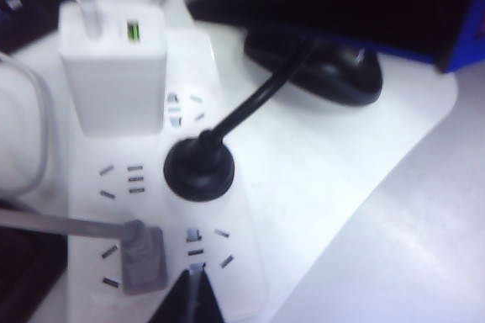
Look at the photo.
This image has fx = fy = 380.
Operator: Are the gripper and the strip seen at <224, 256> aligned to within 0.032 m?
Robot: No.
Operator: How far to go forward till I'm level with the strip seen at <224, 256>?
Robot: 2.8 in.
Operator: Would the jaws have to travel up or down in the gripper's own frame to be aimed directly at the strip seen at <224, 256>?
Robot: Down.
